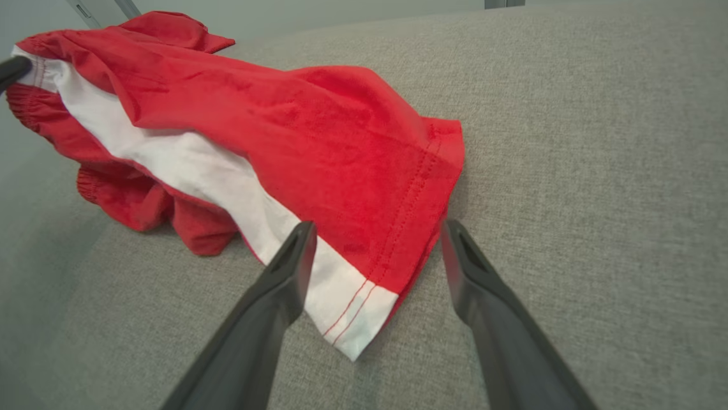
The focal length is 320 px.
> Roughly how far is the point at (150, 157) from the shorts at (277, 115) in the actual scene?
7.6 centimeters.
> Roughly how far is the point at (686, 243) from the point at (575, 165) in the actual scene?
5.4 centimeters.
> Roughly how far is the point at (511, 326) from the point at (537, 26) in the actual scene?
26.2 centimeters.
> Roughly how far is the point at (85, 220) from the point at (383, 230) in the actual scene?
26.2 centimeters.
> Range to the shorts at (277, 115)?
16.2 centimeters.
> What distance separates the point at (383, 230) from the camera?
14.3 centimeters.
> Which of the point at (686, 243) and the point at (85, 220) is at the greater distance from the camera?
The point at (85, 220).
> As seen in the photo, which lies farther from the camera: the point at (537, 26) or the point at (575, 165)?
The point at (537, 26).
